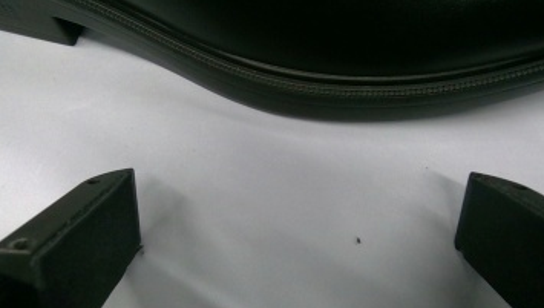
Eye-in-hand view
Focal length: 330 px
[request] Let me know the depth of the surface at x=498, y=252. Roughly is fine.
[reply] 8 centimeters
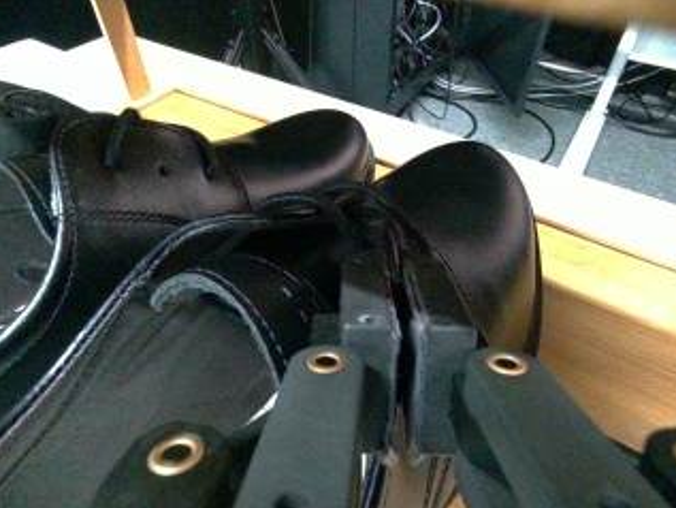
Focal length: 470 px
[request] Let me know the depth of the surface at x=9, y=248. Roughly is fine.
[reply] 13 centimeters
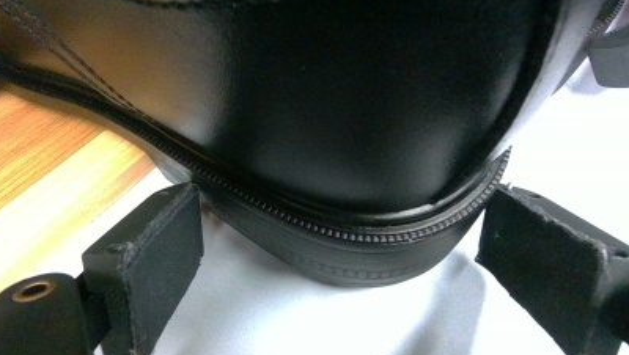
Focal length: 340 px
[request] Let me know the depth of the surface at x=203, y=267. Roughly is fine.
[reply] 11 centimeters
